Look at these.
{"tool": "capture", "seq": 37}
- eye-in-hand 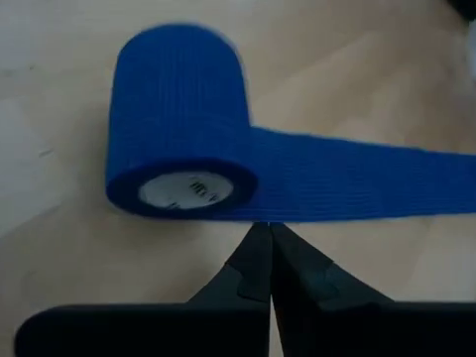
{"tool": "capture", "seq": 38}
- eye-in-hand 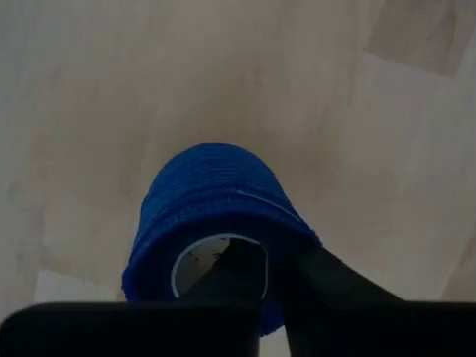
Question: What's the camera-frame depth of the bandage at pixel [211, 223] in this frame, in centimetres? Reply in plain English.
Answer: The bandage at pixel [211, 223] sits about 8.2 centimeters away.

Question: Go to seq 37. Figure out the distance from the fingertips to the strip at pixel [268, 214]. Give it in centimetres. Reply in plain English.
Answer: The strip at pixel [268, 214] is 4.3 centimeters away.

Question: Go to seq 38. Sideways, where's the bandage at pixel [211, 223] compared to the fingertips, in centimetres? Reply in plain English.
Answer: Estimate: 1.7 centimeters to the left.

